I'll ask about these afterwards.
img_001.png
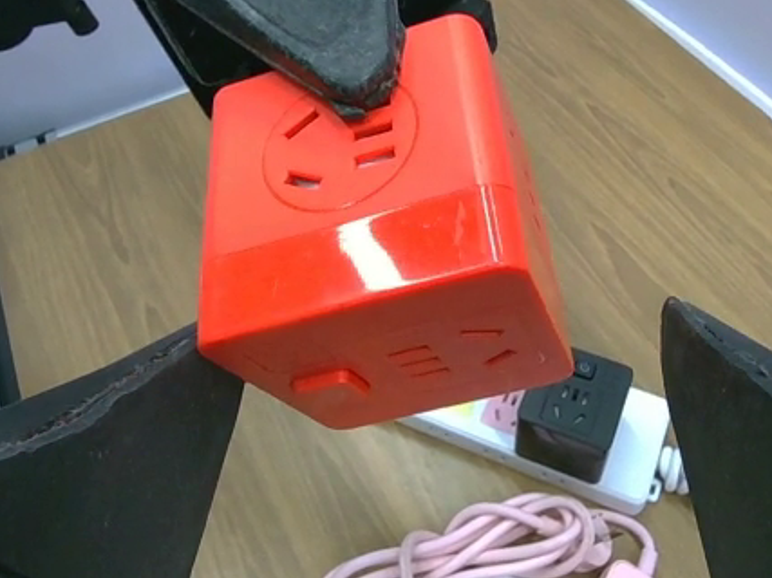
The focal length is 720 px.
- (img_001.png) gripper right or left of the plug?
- left
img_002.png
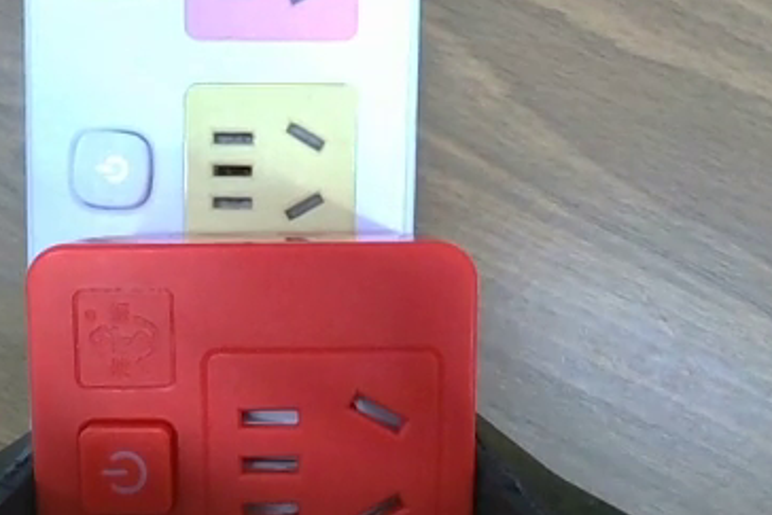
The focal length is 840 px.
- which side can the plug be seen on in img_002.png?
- left
